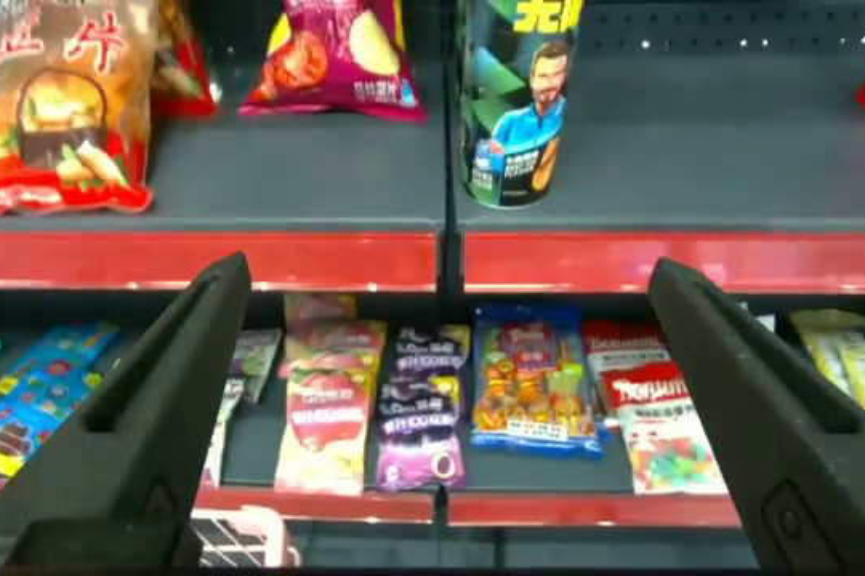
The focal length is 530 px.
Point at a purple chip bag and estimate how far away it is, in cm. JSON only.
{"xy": [420, 394], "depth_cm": 73.0}
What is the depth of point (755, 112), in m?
0.46
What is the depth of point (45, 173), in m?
0.37
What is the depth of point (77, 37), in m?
0.39
